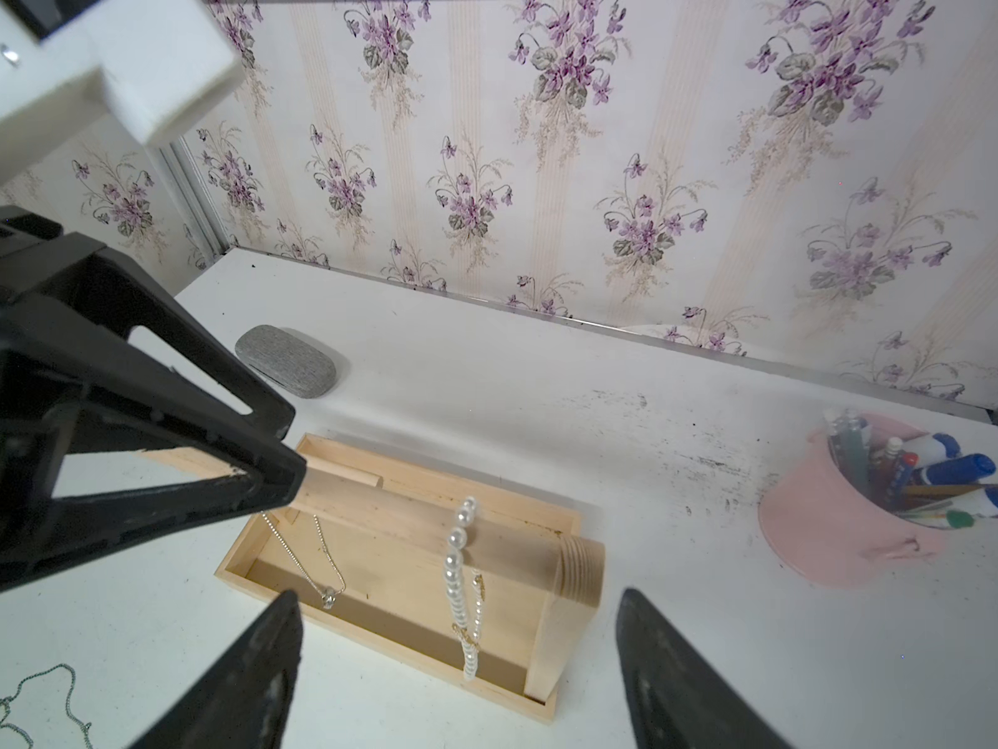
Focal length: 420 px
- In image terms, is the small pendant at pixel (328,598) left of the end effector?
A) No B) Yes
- B
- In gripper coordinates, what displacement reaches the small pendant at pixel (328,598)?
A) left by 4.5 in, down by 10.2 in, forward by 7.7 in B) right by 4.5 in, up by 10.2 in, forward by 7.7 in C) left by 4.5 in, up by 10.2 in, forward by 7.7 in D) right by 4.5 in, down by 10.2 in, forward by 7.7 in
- A
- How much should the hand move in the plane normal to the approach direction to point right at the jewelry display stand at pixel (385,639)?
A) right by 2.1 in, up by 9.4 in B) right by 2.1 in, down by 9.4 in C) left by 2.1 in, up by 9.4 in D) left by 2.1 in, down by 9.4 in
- D
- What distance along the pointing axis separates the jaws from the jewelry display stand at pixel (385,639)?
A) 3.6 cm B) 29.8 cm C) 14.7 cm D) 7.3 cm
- C
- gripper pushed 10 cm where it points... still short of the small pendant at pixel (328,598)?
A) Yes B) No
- A
